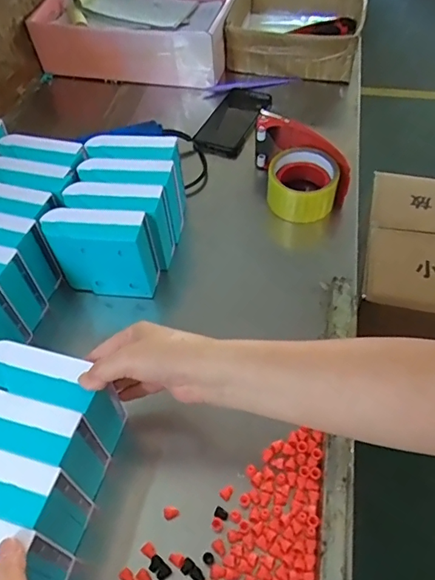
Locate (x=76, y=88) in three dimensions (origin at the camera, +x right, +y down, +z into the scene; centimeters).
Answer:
(-26.4, -37.6, 89.3)

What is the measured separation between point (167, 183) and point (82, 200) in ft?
0.33

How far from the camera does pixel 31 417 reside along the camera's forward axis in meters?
0.40

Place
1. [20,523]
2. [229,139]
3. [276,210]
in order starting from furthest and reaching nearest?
[229,139] → [276,210] → [20,523]

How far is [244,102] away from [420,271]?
0.52 metres

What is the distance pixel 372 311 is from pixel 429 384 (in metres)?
0.72

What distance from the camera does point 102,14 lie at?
2.797ft

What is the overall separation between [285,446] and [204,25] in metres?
0.76

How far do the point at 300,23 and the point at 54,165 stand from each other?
0.62 metres

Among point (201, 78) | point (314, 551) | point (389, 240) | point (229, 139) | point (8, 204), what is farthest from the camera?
point (389, 240)

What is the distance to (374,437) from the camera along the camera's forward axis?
0.37m

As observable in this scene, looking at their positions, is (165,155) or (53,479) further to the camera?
(165,155)

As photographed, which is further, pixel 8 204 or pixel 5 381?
pixel 8 204

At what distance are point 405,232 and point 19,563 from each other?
1.03m

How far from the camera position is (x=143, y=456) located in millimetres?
531

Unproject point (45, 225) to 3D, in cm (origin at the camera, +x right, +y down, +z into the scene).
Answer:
(-19.0, -7.2, 53.0)

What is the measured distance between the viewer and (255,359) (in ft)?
1.25

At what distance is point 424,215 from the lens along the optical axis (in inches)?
45.07

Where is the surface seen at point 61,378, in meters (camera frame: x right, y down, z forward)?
(-0.134, 0.075, 0.414)

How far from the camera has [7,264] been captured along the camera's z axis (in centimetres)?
49.8

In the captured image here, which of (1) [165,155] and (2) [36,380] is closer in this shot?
(2) [36,380]

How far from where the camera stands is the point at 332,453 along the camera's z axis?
1.446 ft

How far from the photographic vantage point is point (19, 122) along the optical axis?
2.806ft
